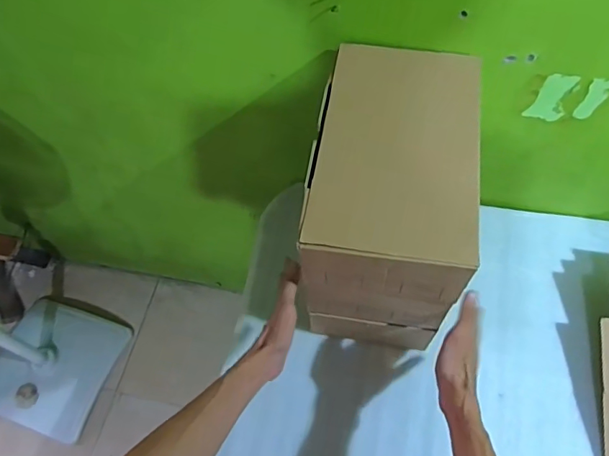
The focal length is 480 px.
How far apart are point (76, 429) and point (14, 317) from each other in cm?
49.5

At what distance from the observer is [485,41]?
0.630m

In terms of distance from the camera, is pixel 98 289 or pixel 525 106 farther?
pixel 98 289

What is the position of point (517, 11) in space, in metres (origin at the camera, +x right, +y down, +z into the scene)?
(0.264, -0.267, 0.591)

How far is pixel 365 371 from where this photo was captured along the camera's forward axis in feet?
2.558

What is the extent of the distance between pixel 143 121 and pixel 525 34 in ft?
2.225

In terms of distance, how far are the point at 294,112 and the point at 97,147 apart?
1.734 ft

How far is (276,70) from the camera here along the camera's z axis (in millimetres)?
749

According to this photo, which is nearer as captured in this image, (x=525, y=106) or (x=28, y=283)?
(x=525, y=106)

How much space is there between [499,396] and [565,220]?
0.402m

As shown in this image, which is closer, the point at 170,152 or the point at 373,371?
the point at 373,371

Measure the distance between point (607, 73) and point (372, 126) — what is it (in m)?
0.344

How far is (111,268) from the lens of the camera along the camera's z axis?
73.72 inches

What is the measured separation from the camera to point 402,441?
2.403 feet

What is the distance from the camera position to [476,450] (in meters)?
0.500

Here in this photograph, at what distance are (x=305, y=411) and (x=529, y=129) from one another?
0.569 metres

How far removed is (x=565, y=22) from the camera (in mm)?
591

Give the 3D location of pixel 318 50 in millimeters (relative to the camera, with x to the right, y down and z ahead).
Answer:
(21, -260, 701)

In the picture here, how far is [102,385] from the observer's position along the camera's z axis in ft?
5.203

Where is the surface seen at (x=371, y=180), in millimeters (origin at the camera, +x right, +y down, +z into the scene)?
(78, -56, 557)

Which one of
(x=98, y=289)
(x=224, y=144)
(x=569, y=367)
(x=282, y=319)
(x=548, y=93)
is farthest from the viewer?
(x=98, y=289)

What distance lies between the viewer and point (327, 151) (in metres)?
0.578

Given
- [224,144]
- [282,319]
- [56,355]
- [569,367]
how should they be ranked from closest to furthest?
[282,319], [569,367], [224,144], [56,355]
